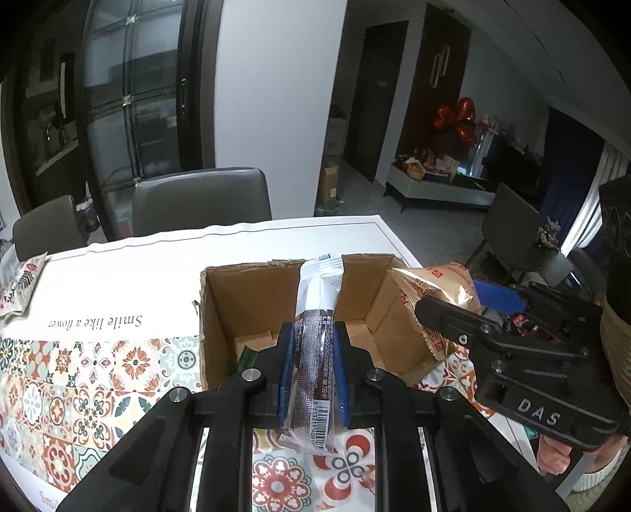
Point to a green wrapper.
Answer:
[248,358]

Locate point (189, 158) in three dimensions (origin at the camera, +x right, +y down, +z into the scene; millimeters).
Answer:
(-676, -606, 1116)

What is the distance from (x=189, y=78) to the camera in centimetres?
80.8

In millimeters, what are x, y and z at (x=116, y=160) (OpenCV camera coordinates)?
(-1138, -621, 955)

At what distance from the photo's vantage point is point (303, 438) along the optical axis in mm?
90

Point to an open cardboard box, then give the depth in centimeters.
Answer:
(245, 299), 28.2 centimeters

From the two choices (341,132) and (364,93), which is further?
(341,132)

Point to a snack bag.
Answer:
[19,284]

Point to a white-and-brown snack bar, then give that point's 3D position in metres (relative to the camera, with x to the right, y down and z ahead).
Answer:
[317, 315], at (0.003, 0.024, 0.120)

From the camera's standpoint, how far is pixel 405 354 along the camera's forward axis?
289mm

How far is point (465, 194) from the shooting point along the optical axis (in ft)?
7.600

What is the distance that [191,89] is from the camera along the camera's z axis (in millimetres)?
855

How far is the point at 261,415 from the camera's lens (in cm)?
6.6

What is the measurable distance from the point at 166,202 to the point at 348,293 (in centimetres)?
49.7

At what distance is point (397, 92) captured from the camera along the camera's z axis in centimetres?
192.8

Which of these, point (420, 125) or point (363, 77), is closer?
point (420, 125)

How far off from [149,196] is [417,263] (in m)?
0.682

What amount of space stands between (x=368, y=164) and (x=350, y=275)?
9.475 feet

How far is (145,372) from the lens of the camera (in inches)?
10.80

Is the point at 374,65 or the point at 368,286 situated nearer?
the point at 368,286

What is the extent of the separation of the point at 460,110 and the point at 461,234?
1.398m
